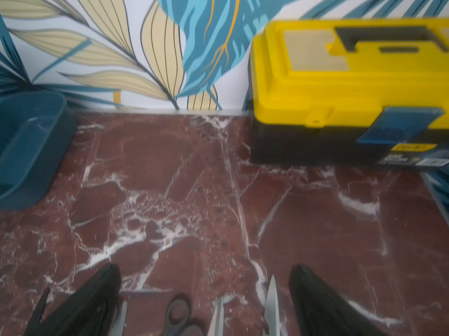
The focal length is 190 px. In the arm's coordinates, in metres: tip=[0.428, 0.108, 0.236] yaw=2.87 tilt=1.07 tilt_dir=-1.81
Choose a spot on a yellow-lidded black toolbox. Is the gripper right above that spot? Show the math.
Yellow-lidded black toolbox: at (347, 87)
Spot straight below the gripper: (210, 294)
Gap right in the image ≈ 0.163 m
Gap up in the image ≈ 0.186 m
Image right, in the arm's axes = (cos(yaw), sin(yaw)) = (cos(2.87), sin(2.87)) = (-0.963, 0.268)
Image up, in the arm's axes = (-sin(yaw), cos(yaw)) = (-0.268, -0.963)
Move = gap right · image right + gap up · image up = 0.163 · (-0.963, 0.268) + 0.186 · (-0.268, -0.963) = (-0.207, -0.135) m
Target = tip + move = (0.428, 0.108) + (-0.207, -0.135) = (0.221, -0.027) m
Distance to move = √((-0.207)² + (-0.135)²) = 0.247 m
Lined up (within 0.02 m)? 0.247 ≥ 0.02, so no
